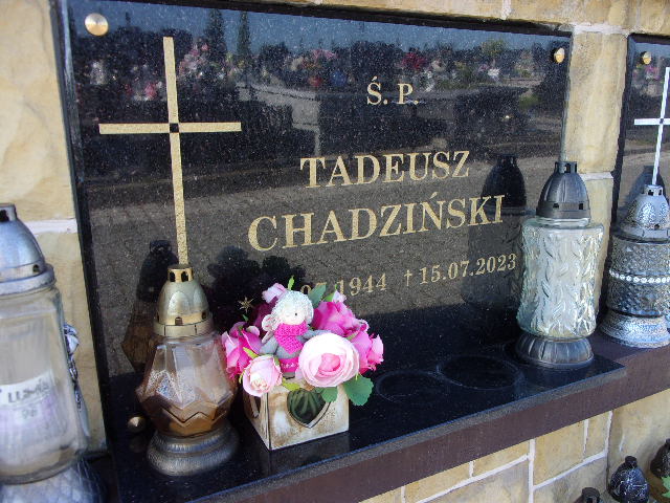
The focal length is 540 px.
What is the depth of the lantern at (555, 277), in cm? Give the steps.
Edge pixels: (566, 160), (555, 368)
Actual size ≈ 34.8 cm
Size in pixels = sqrt((566 - 555)^2 + (368 - 160)^2) = 208 px
Distance from the camera = focal length * actual size / size in pixels = 540 * 34.8 / 208 = 90.3 cm
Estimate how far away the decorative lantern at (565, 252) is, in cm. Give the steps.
Edge pixels: (568, 160), (551, 367)
Actual size ≈ 34.8 cm
Size in pixels = sqrt((568 - 551)^2 + (367 - 160)^2) = 208 px
Distance from the camera = focal length * actual size / size in pixels = 540 * 34.8 / 208 = 90.3 cm
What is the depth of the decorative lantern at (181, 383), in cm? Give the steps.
Edge pixels: (169, 268), (203, 472)
Actual size ≈ 24.7 cm
Size in pixels = sqrt((203 - 169)^2 + (472 - 268)^2) = 207 px
Distance from the camera = focal length * actual size / size in pixels = 540 * 24.7 / 207 = 64.4 cm
